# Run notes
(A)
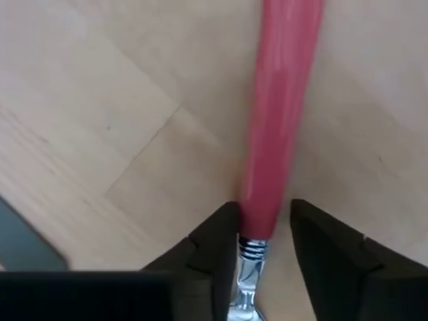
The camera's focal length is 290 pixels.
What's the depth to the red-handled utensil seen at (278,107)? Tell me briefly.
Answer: That's 8.6 cm.
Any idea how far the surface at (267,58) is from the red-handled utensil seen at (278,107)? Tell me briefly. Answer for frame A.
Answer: Looks like 1.5 cm.
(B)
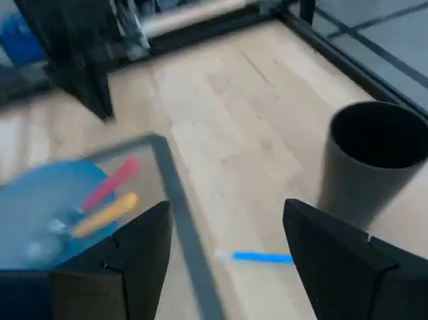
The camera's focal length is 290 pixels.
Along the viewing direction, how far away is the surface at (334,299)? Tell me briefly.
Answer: It's 7.5 cm away.
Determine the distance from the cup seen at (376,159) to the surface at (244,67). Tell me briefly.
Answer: Looks like 31.6 cm.
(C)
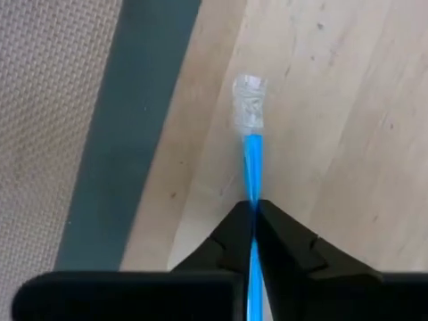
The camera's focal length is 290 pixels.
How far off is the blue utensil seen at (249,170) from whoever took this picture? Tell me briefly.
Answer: 9.2 cm, roughly.
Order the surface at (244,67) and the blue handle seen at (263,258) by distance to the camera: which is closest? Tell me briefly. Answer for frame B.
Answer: The nearer one is the blue handle seen at (263,258).
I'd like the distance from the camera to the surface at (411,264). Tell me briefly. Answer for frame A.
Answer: 5.7 cm.
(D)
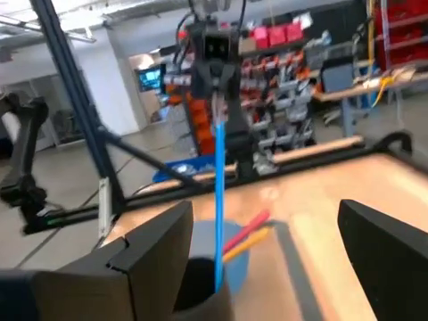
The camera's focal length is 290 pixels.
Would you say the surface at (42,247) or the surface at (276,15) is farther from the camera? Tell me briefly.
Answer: Farther: the surface at (276,15)
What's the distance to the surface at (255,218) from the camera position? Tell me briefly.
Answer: Somewhere near 41.6 cm.
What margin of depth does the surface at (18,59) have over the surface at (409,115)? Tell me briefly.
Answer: Roughly 122.9 cm farther from the camera.
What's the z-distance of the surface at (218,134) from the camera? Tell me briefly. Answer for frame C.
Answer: Roughly 9.2 cm.
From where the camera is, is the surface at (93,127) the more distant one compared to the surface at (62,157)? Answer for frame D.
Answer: nope
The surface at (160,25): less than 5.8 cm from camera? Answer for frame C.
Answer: nope
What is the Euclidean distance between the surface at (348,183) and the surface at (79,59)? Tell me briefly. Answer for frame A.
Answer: It's about 10.1 cm.
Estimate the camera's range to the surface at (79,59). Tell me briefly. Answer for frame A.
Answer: The camera is 10.0 cm from the surface at (79,59).
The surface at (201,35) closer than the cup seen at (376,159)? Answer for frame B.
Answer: nope
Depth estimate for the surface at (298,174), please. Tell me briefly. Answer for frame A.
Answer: Depth: 9.9 cm.
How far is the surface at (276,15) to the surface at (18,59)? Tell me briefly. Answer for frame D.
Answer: About 414.7 cm, straight-line.
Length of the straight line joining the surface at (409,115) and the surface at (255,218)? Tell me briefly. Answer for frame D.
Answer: About 409.9 cm.
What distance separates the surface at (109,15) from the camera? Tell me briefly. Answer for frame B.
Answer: Approximately 31.1 cm.
